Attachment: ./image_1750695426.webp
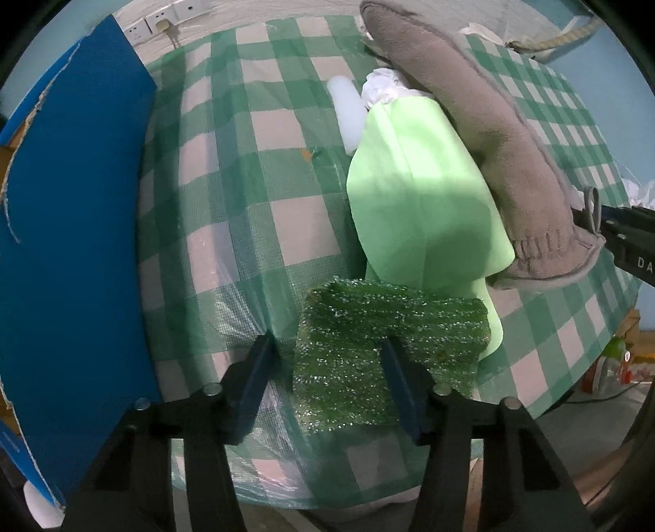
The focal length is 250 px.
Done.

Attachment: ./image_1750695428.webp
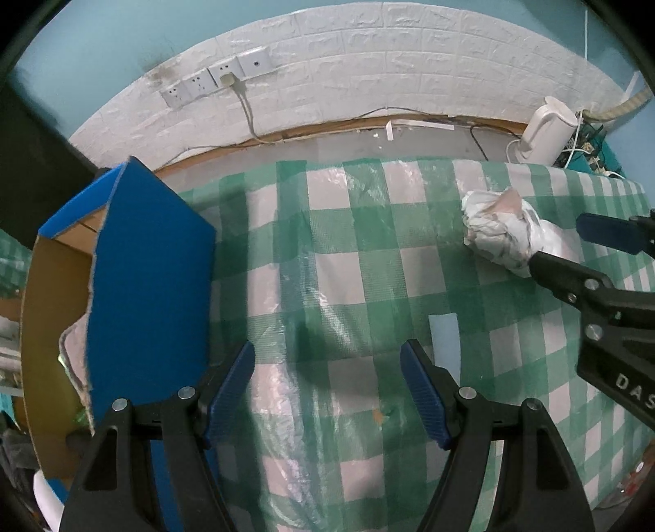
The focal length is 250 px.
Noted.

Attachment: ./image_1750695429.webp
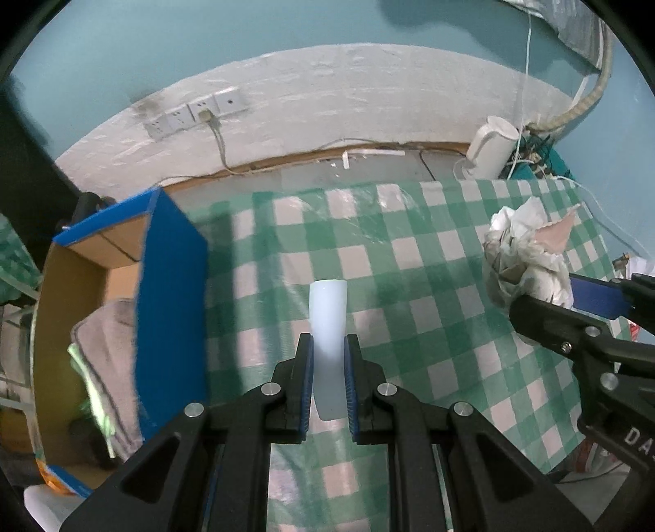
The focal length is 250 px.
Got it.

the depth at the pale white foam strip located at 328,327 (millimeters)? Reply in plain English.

It's 124 mm away.

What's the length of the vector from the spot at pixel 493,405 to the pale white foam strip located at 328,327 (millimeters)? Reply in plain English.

Somewhere around 223 mm.

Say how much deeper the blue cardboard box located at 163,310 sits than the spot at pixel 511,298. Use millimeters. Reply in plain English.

The blue cardboard box located at 163,310 is 78 mm farther back.

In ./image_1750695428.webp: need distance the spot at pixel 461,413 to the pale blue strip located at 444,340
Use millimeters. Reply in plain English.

About 88 mm apart.

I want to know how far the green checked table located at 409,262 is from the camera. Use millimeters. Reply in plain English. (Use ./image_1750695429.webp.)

Maybe 263 mm.

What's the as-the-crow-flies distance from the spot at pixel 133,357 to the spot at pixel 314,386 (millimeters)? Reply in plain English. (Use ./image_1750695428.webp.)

Around 109 mm.

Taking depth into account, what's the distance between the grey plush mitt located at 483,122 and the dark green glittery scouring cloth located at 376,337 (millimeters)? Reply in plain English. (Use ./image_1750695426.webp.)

~113 mm

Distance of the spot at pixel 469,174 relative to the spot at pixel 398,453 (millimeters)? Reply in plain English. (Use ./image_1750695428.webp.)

Roughly 218 mm in a straight line.

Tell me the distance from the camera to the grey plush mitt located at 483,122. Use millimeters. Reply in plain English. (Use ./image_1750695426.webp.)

About 82 mm from the camera.

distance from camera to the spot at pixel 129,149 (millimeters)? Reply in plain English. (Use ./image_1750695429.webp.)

Roughly 592 mm from the viewpoint.

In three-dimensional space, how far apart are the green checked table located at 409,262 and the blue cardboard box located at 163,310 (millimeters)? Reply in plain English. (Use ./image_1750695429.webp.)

The distance is about 244 mm.

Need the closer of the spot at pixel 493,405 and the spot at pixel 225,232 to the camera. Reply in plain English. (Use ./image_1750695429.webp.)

The spot at pixel 493,405, I think.

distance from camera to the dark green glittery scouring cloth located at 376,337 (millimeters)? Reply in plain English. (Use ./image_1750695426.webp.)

Approximately 109 mm.

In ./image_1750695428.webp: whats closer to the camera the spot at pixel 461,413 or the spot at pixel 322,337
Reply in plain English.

That would be the spot at pixel 461,413.

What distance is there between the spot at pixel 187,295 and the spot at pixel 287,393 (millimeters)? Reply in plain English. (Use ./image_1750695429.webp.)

My estimate is 186 mm.

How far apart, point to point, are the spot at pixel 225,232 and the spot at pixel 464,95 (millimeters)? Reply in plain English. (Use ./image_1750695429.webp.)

~857 mm

